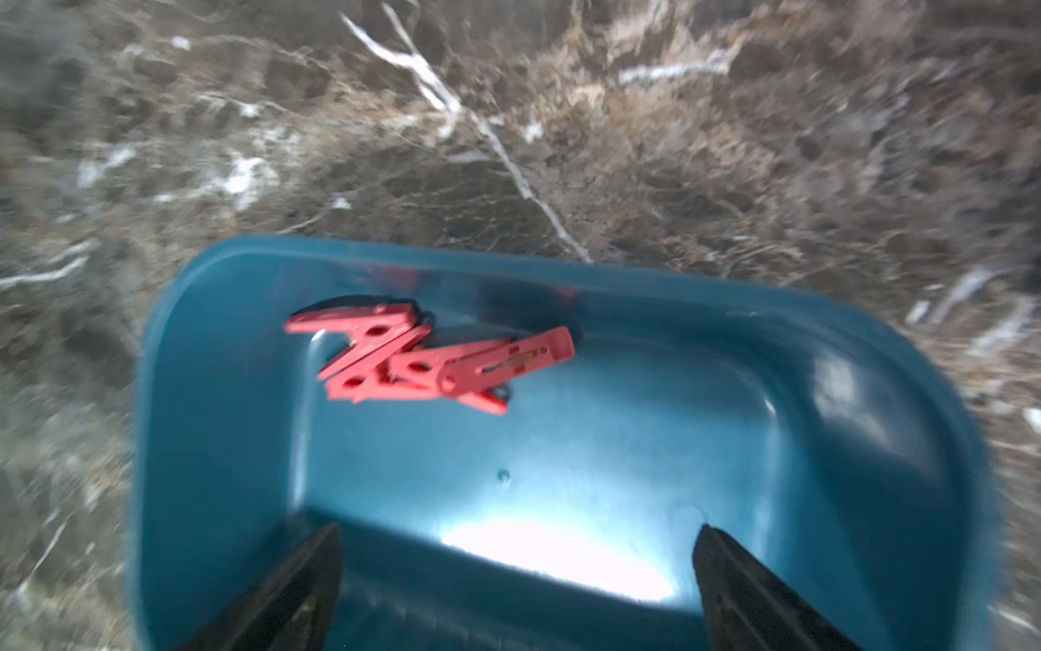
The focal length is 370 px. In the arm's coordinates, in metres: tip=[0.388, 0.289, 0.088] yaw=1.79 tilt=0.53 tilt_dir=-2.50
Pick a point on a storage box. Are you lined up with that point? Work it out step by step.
Storage box: at (563, 479)
Going straight down, the gripper lands at: (553, 461)
Error right in the picture: about 0.004 m
Error up in the picture: about -0.007 m
Picture right, in the arm's axes = (cos(yaw), sin(yaw)) = (cos(1.79), sin(1.79)) = (-0.217, 0.976)
Picture up, in the arm's axes = (-sin(yaw), cos(yaw)) = (-0.976, -0.217)
Move = error right * picture right + error up * picture up = 0.004 * (-0.217, 0.976) + (-0.007) * (-0.976, -0.217) = (0.006, 0.005) m
New position = tip + move = (0.388, 0.289) + (0.006, 0.005) = (0.394, 0.294) m
Distance to move = sqrt(0.006^2 + 0.005^2) = 0.008 m
Lined up (within 0.02 m)? 0.008 < 0.02, so yes
